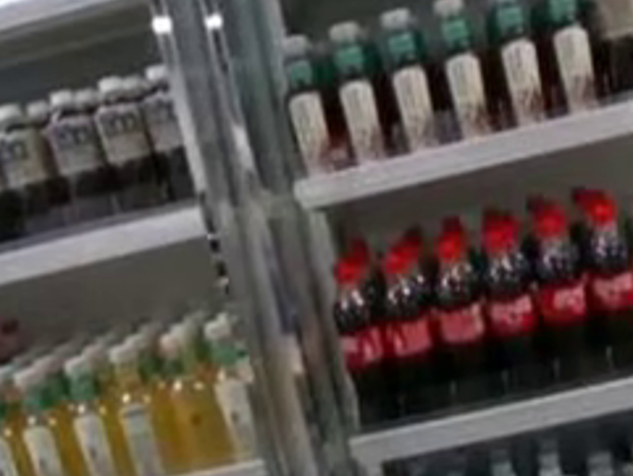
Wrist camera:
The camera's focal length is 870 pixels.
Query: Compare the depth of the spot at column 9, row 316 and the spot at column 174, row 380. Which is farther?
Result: The spot at column 9, row 316.
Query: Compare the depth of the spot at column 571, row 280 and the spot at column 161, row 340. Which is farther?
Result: The spot at column 161, row 340.
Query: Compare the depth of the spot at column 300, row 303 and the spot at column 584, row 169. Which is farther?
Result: The spot at column 584, row 169.
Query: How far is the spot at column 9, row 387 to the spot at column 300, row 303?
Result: 45 cm or so.
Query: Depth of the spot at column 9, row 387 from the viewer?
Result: Roughly 132 cm from the viewpoint.
